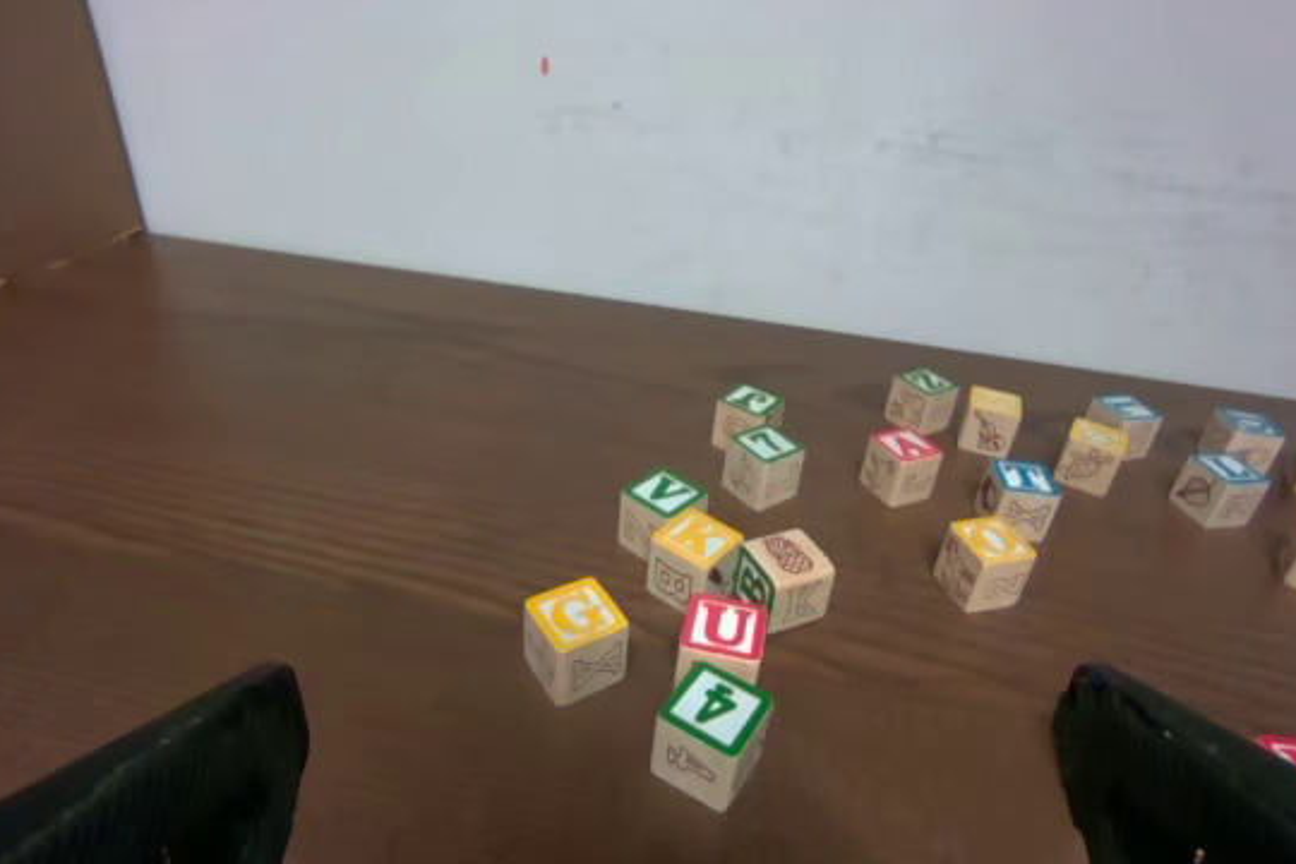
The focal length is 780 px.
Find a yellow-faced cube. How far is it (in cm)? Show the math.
Location: (1098, 442)
Endpoints: (1079, 488), (1103, 425)
Apparent size = sqrt((1103 - 1079)^2 + (488 - 425)^2) = 67 px
Actual size: about 3.9 cm
Distance = focal length * actual size / apparent size = 780 * 3.9 / 67 = 45.4 cm
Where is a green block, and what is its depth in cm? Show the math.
Location: (721, 706)
Endpoints: (680, 686), (755, 729)
Apparent size = sqrt((755 - 680)^2 + (729 - 686)^2) = 86 px
Actual size: about 2.9 cm
Distance = focal length * actual size / apparent size = 780 * 2.9 / 86 = 26.3 cm
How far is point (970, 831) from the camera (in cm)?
26.3
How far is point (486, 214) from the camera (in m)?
0.613
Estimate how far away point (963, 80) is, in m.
0.518
